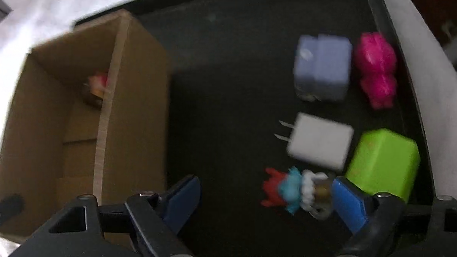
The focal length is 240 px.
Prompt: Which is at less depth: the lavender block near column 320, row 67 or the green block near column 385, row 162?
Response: The green block

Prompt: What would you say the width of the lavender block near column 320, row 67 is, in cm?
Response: 4.4 centimeters

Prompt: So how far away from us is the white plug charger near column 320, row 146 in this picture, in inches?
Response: 6.9 inches

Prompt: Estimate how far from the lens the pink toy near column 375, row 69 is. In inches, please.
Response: 6.8 inches

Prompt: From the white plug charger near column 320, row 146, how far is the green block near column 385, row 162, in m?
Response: 0.052 meters

